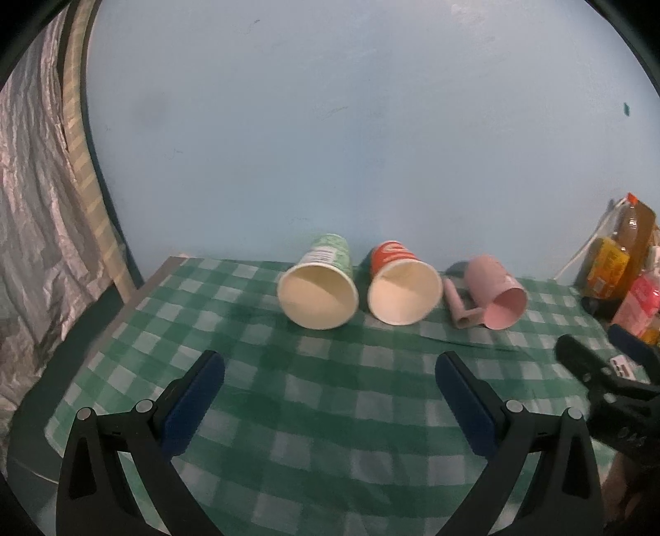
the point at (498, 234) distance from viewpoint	35.9 centimetres
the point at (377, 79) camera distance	25.1 centimetres
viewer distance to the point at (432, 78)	23.9 centimetres
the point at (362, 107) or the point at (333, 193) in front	The point at (362, 107)
